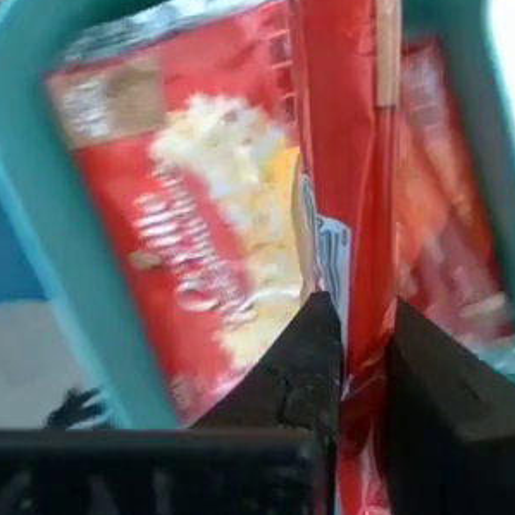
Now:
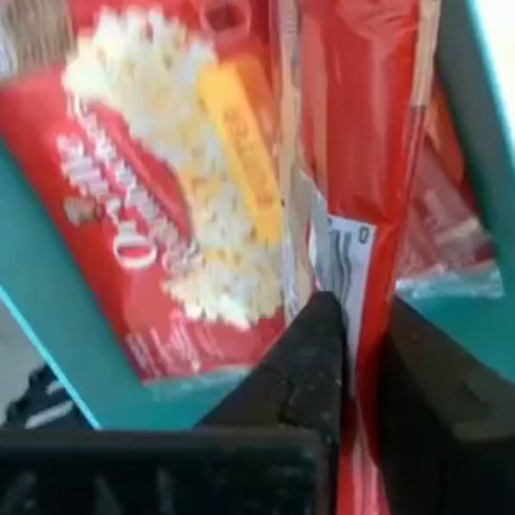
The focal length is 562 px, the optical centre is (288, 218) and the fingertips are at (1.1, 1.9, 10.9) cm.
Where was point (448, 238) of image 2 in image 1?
[474, 312]
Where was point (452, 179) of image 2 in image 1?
[479, 258]
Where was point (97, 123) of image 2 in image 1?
[176, 186]
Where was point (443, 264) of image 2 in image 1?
[469, 335]
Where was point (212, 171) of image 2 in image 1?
[273, 237]
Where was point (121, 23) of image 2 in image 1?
[210, 105]
